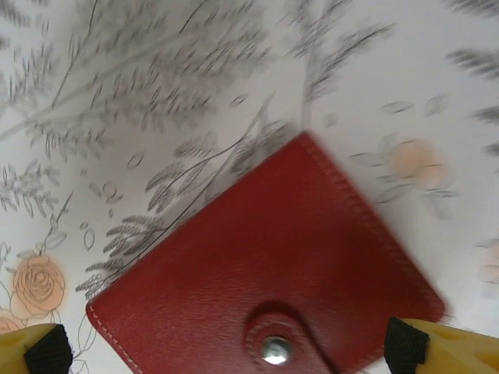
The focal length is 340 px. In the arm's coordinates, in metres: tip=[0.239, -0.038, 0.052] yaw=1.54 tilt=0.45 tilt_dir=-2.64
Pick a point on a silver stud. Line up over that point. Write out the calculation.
Silver stud: at (277, 350)
Going straight down, the gripper lands at: (243, 307)
Error right in the picture ≈ 0.011 m
Error up in the picture ≈ -0.013 m
Picture right, in the arm's axes = (cos(yaw), sin(yaw)) = (cos(1.54), sin(1.54)) = (0.031, 1.000)
Picture up, in the arm's axes = (-sin(yaw), cos(yaw)) = (-1.000, 0.031)
Move = error right × picture right + error up × picture up = 0.011 × (0.031, 1.000) + (-0.013) × (-1.000, 0.031) = (0.013, 0.011) m
Goal = tip + move = (0.239, -0.038) + (0.013, 0.011) = (0.252, -0.027) m
Distance to move = √(0.013² + 0.011²) = 0.017 m
Lined up already (within 0.02 m)? 0.017 < 0.02, so yes
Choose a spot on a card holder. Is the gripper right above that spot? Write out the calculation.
Card holder: at (264, 277)
Going straight down, the gripper lands at: (243, 307)
Error right in the picture ≈ 0.008 m
Error up in the picture ≈ 0.010 m
Picture right, in the arm's axes = (cos(yaw), sin(yaw)) = (cos(1.54), sin(1.54)) = (0.031, 1.000)
Picture up, in the arm's axes = (-sin(yaw), cos(yaw)) = (-1.000, 0.031)
Move = error right × picture right + error up × picture up = 0.008 × (0.031, 1.000) + 0.010 × (-1.000, 0.031) = (-0.010, 0.008) m
Goal = tip + move = (0.239, -0.038) + (-0.010, 0.008) = (0.229, -0.030) m
Distance to move = √((-0.010)² + 0.008²) = 0.013 m
Lined up (within 0.02 m)? 0.013 < 0.02, so yes
